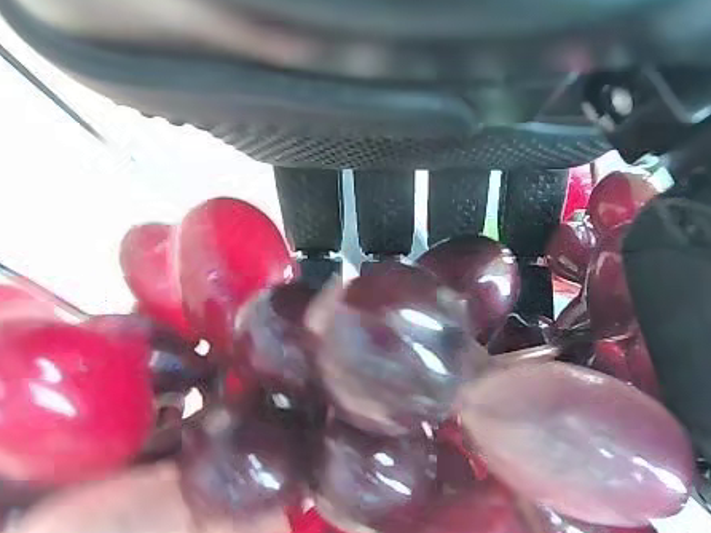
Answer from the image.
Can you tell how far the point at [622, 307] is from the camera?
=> 71 millimeters
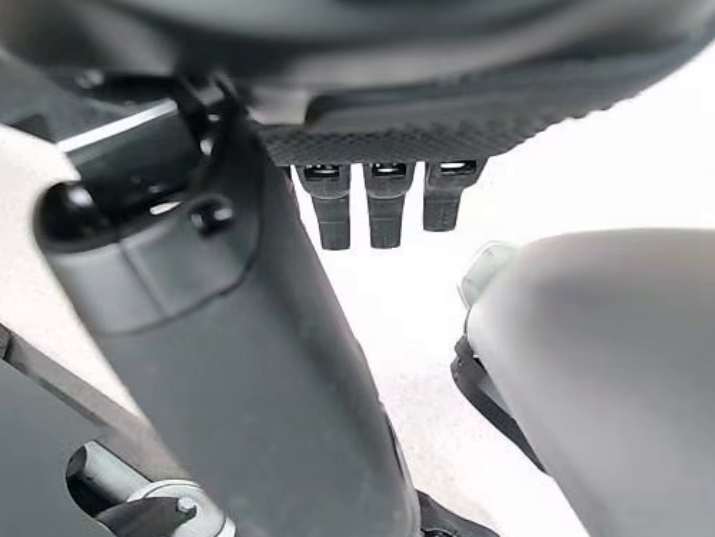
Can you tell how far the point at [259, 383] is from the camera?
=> 61 millimeters
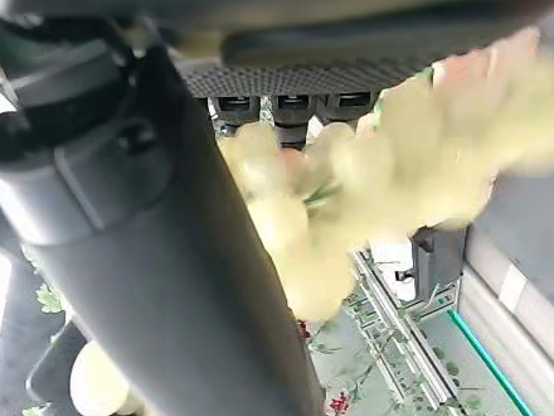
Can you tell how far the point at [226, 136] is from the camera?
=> 138 millimeters
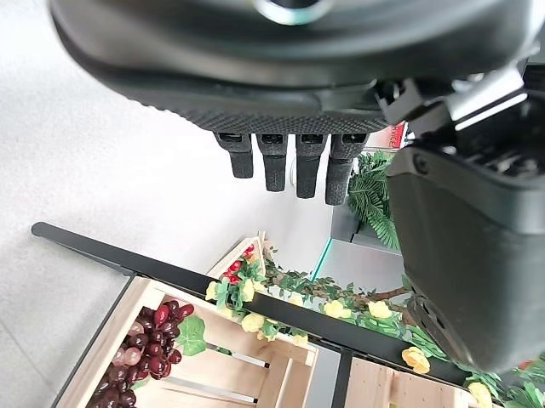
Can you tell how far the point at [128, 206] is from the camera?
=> 761 millimeters
